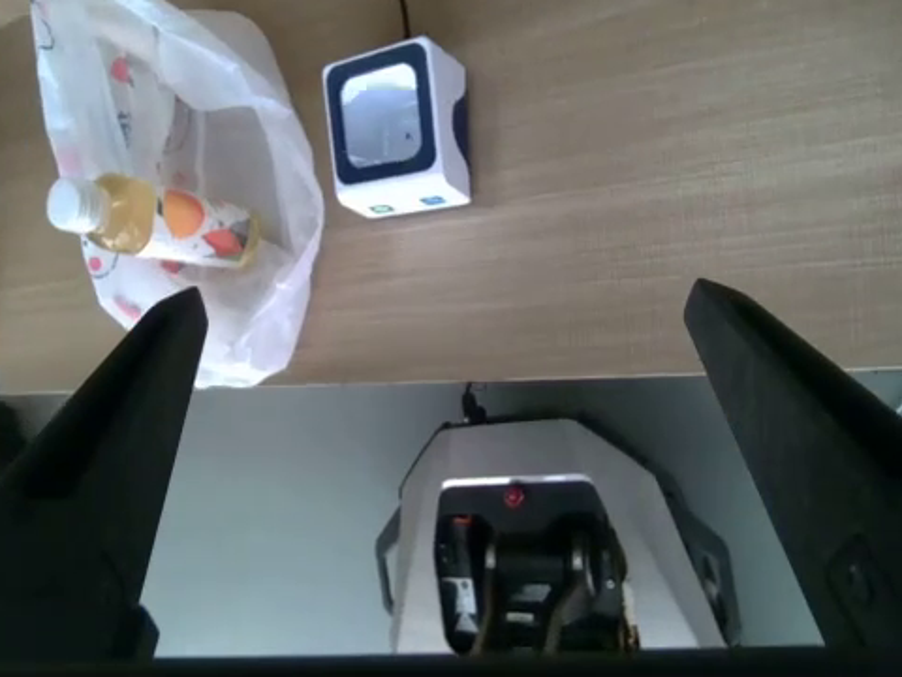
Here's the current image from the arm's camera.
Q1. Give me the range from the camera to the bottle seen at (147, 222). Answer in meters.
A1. About 0.481 m from the camera.

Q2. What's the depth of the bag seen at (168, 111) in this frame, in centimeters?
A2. Close to 59.6 cm.

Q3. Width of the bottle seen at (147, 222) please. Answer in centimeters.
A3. It's about 5.5 cm across.

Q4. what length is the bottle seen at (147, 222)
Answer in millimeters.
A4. That's around 173 mm.

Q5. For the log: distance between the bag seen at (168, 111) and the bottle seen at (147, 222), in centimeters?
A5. roughly 17.5 cm

